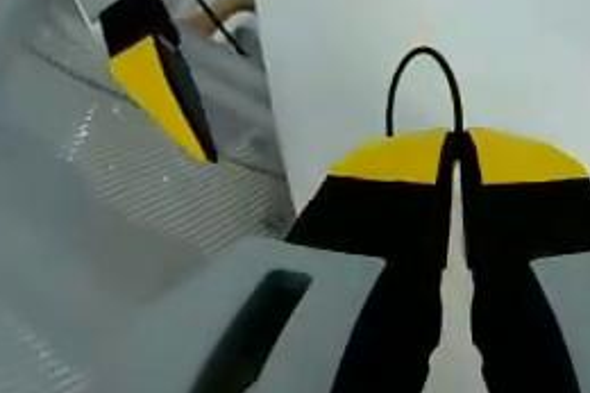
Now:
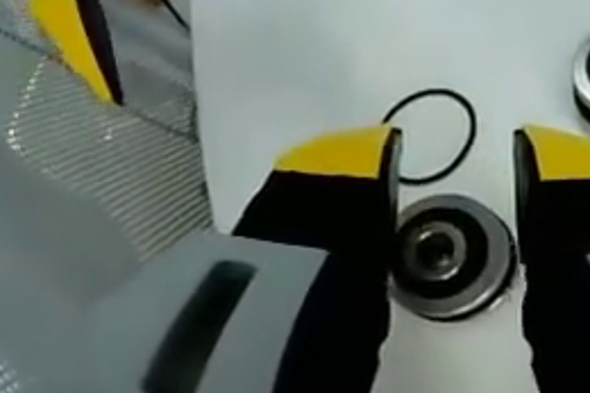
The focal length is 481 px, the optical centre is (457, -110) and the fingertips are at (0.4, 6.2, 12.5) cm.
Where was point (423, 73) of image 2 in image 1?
[487, 83]
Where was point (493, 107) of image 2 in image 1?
[551, 106]
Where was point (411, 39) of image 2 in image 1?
[471, 54]
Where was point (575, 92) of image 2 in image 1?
out of view
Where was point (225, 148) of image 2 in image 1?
[307, 174]
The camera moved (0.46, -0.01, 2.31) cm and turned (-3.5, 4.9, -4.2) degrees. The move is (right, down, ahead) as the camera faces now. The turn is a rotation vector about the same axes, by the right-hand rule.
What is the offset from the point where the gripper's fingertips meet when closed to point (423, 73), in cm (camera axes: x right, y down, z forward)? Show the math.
Same point in image 1: (487, 83)
Lens distortion: too large to triangulate
Depth by eye ≈ 20.0 cm
Right of the camera ≈ -1.5 cm
Down from the camera ≈ 8.0 cm
Offset = (right, down, depth) - fingertips = (-1.5, 8.0, 20.0) - (0.4, 6.2, 12.5) = (-1.9, 1.8, 7.5) cm
If I closed now, would that point be between the fingertips? no
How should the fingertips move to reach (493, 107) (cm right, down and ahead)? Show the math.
Same point in image 1: (551, 106)
Lens distortion: too large to triangulate
Depth by eye ≈ 17.4 cm
Right of the camera ≈ 1.4 cm
Down from the camera ≈ 8.5 cm
Offset = (right, down, depth) - fingertips = (1.4, 8.5, 17.4) - (0.4, 6.2, 12.5) = (1.0, 2.3, 4.9) cm
If I closed now, would that point be between the fingertips? no
